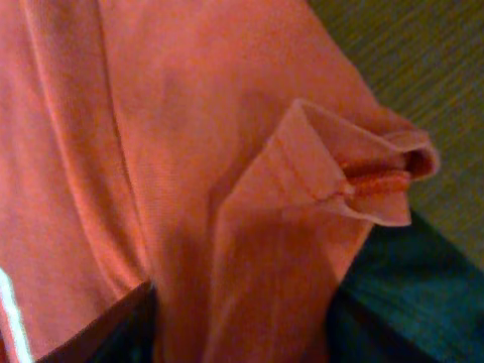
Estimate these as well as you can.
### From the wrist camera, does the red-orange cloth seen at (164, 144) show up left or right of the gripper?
left

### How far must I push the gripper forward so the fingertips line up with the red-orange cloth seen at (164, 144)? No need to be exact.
About 21 millimetres, forward only.

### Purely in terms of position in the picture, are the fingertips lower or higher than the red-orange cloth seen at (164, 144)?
In the picture, the fingertips appear lower than the red-orange cloth seen at (164, 144).

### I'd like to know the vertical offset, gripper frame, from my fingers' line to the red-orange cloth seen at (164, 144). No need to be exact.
Looks like 40 millimetres up.

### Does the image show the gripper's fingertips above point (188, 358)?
Yes.

